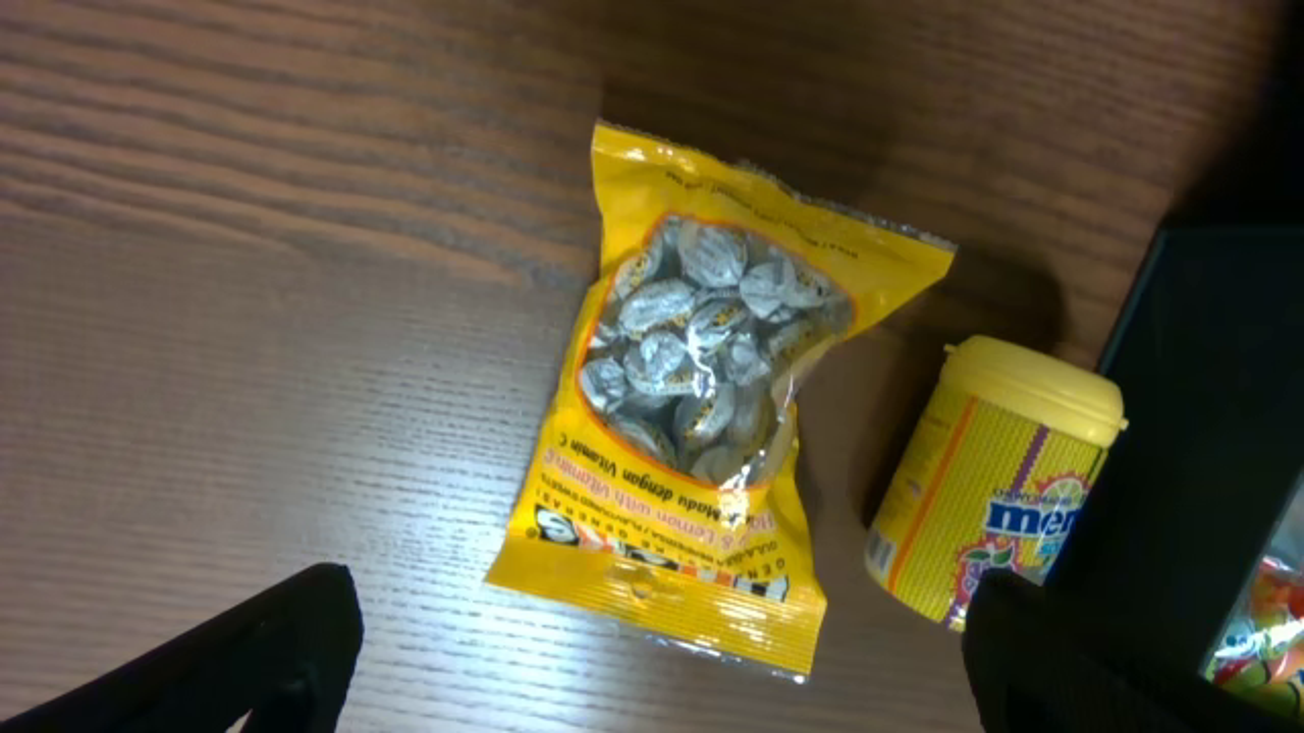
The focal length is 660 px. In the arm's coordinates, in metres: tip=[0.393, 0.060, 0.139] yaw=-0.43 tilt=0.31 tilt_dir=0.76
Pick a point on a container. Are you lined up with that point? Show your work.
Container: pixel (1021, 424)
Where the gripper would land: (610, 414)
Gap right in the picture ≈ 0.124 m
Gap up in the picture ≈ 0.000 m
Picture right, in the arm's axes = (cos(yaw), sin(yaw)) = (cos(-0.43), sin(-0.43)) = (0.909, -0.417)
Picture up, in the arm's axes = (-sin(yaw), cos(yaw)) = (0.417, 0.909)
Move = gap right * picture right + gap up * picture up = 0.124 * (0.909, -0.417) + 0.000 * (0.417, 0.909) = (0.113, -0.052) m
Target = tip + move = (0.393, 0.060) + (0.113, -0.052) = (0.506, 0.008) m
Distance to move = sqrt(0.113^2 + (-0.052)^2) = 0.124 m
Lined up (within 0.02 m)? 0.124 >= 0.02, so no
